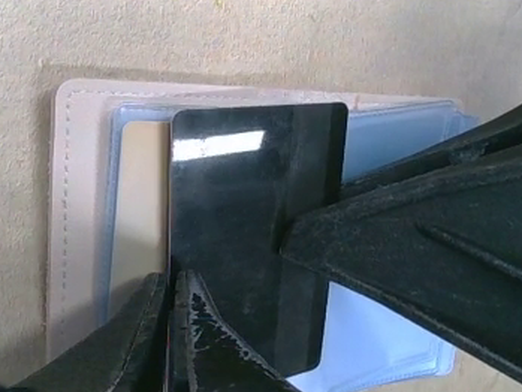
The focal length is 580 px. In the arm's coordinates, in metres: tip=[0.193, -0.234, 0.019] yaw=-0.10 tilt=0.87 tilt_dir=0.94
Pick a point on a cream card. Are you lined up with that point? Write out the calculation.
Cream card: at (143, 196)
Spot straight below the gripper: (148, 273)
Offset right in the image ≈ -0.002 m
Offset up in the image ≈ 0.021 m
Image right, in the arm's axes = (cos(yaw), sin(yaw)) = (cos(-0.10), sin(-0.10)) = (0.995, -0.100)
Image up, in the arm's axes = (-sin(yaw), cos(yaw)) = (0.100, 0.995)
Move = offset right × image right + offset up × image up = -0.002 × (0.995, -0.100) + 0.021 × (0.100, 0.995) = (0.000, 0.021) m
New position = tip + move = (0.193, -0.234) + (0.000, 0.021) = (0.193, -0.213) m
Distance to move = √(0.000² + 0.021²) = 0.021 m
Lined up (within 0.02 m)? 0.021 ≥ 0.02, so no
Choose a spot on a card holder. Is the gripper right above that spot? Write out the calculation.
Card holder: at (75, 211)
Spot straight below the gripper: (148, 273)
Offset right in the image ≈ -0.020 m
Offset up in the image ≈ 0.019 m
Image right, in the arm's axes = (cos(yaw), sin(yaw)) = (cos(-0.10), sin(-0.10)) = (0.995, -0.100)
Image up, in the arm's axes = (-sin(yaw), cos(yaw)) = (0.100, 0.995)
Move = offset right × image right + offset up × image up = -0.020 × (0.995, -0.100) + 0.019 × (0.100, 0.995) = (-0.018, 0.021) m
New position = tip + move = (0.193, -0.234) + (-0.018, 0.021) = (0.175, -0.213) m
Distance to move = √((-0.018)² + 0.021²) = 0.028 m
Lined up (within 0.02 m)? 0.028 ≥ 0.02, so no
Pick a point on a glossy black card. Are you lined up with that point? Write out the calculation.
Glossy black card: at (240, 226)
Spot straight below the gripper: (148, 273)
Offset right in the image ≈ 0.024 m
Offset up in the image ≈ 0.012 m
Image right, in the arm's axes = (cos(yaw), sin(yaw)) = (cos(-0.10), sin(-0.10)) = (0.995, -0.100)
Image up, in the arm's axes = (-sin(yaw), cos(yaw)) = (0.100, 0.995)
Move = offset right × image right + offset up × image up = 0.024 × (0.995, -0.100) + 0.012 × (0.100, 0.995) = (0.025, 0.010) m
New position = tip + move = (0.193, -0.234) + (0.025, 0.010) = (0.218, -0.224) m
Distance to move = √(0.025² + 0.010²) = 0.027 m
Lined up (within 0.02 m)? 0.027 ≥ 0.02, so no
